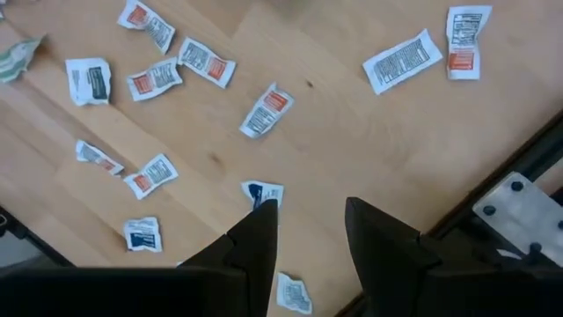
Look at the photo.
If the white printed packet at pixel (399, 62) and the thin pale packet at pixel (149, 83) swapped places, would the white printed packet at pixel (399, 62) end up farther left in the picture?
A) yes
B) no
A
To keep a tool well away from the thin pale packet at pixel (149, 83), on which side of the white printed packet at pixel (399, 62) should it wait, right or left in the image?
A) left
B) right
B
